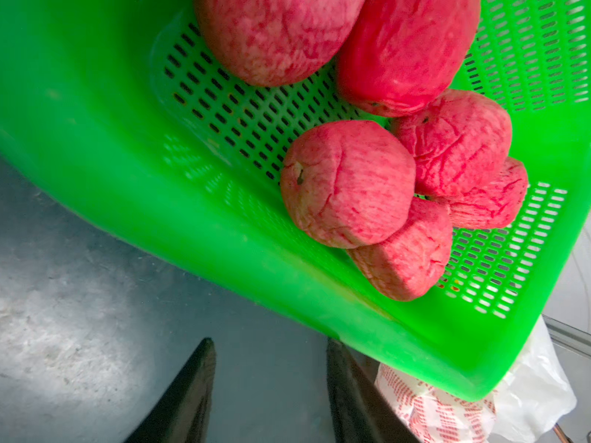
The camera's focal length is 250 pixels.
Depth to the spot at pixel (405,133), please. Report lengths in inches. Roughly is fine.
6in.
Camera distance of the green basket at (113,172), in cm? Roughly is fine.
5cm.
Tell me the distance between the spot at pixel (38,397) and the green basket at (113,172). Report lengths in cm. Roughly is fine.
16cm.
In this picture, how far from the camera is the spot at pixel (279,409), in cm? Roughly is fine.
22cm.
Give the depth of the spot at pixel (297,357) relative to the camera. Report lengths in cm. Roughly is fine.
22cm.
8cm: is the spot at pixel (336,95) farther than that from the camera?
Yep.
